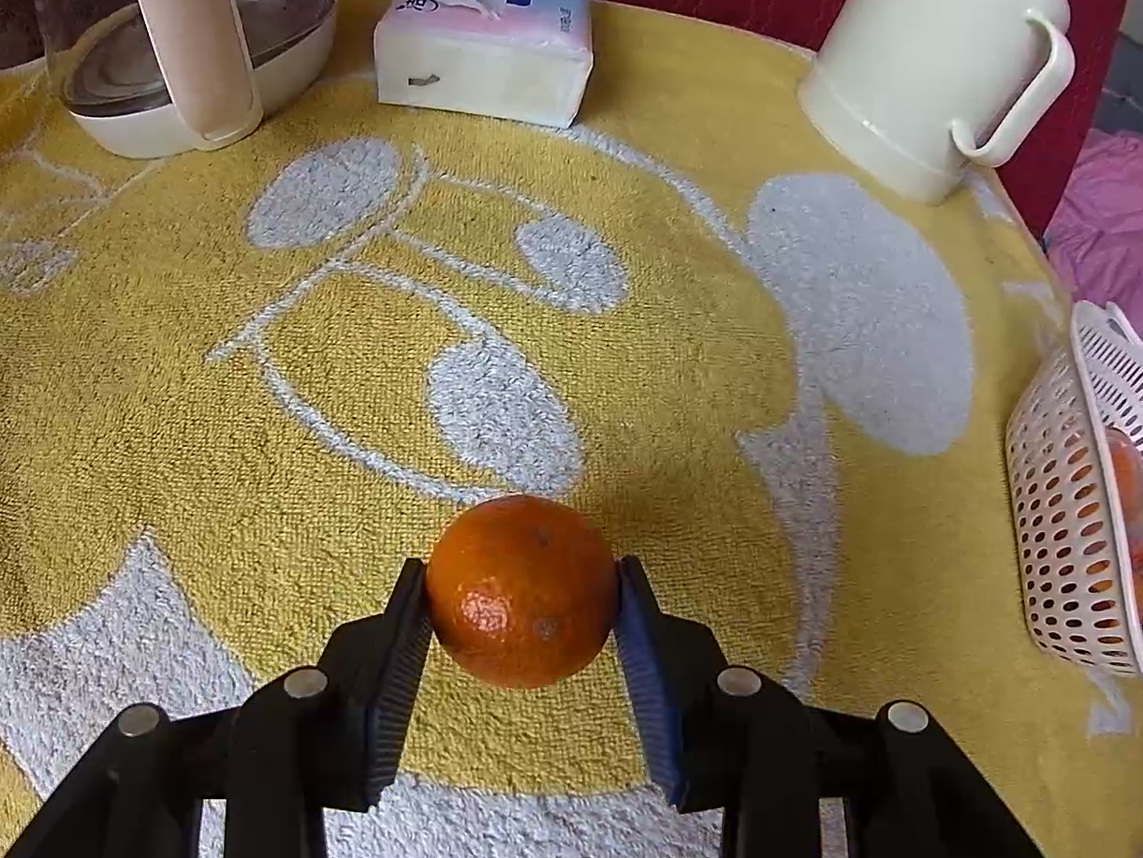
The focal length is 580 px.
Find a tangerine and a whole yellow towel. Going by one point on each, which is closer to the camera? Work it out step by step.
Tangerine: at (519, 570), depth: about 10.0 cm
Whole yellow towel: at (134, 427), depth: about 15.1 cm
Compare the depths: 10.0 < 15.1
Closer to the camera: tangerine
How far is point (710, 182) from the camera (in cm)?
23.4
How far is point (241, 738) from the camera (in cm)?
6.3
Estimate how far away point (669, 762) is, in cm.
6.7
